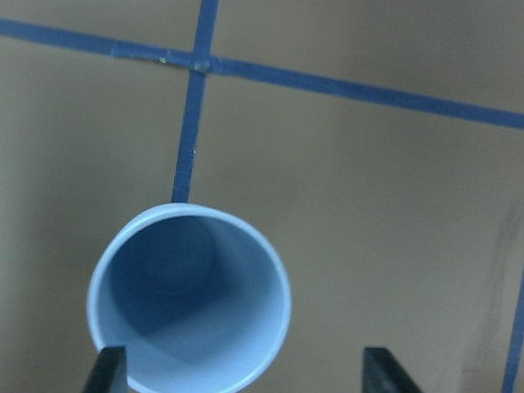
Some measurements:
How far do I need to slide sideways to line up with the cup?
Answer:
Left: 2.1 cm.
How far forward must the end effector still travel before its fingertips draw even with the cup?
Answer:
About 13.4 cm.
